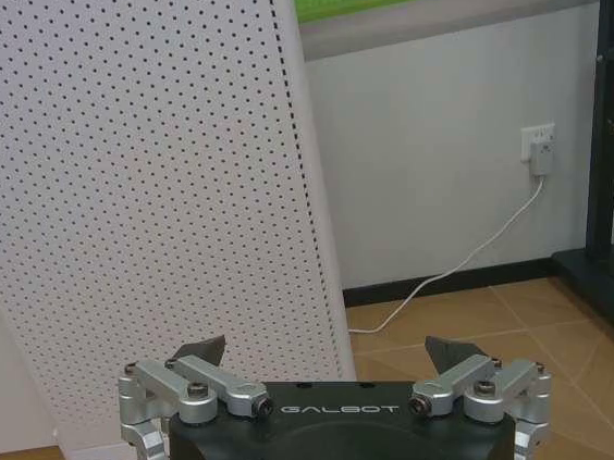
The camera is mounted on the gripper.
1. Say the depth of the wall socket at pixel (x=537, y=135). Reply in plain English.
I'd say 1084 mm.
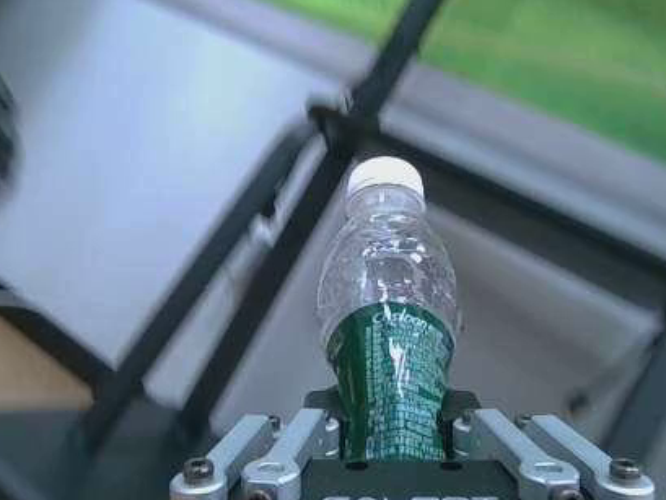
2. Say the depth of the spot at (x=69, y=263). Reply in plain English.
I'd say 1215 mm.
